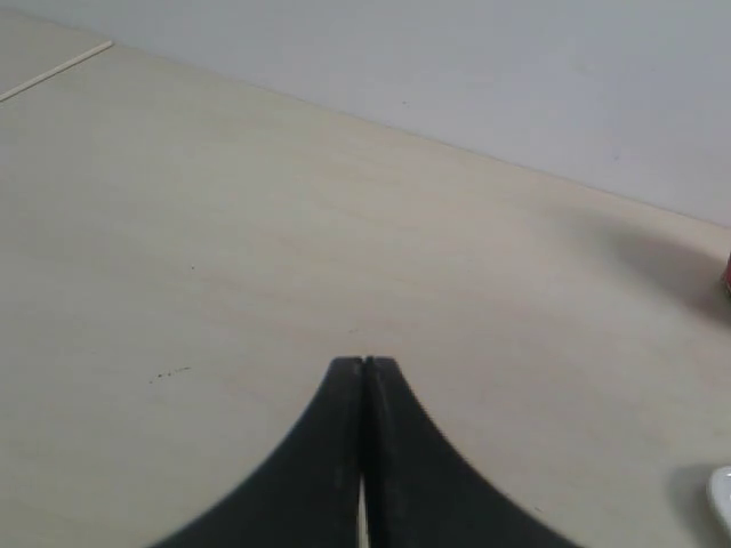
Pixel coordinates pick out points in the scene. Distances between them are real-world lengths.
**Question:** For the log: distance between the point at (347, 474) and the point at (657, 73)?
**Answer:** 25.5 inches

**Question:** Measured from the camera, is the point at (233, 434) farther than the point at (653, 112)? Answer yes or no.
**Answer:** no

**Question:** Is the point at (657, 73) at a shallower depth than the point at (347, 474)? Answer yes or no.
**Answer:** no

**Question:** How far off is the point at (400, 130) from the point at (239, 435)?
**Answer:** 18.2 inches

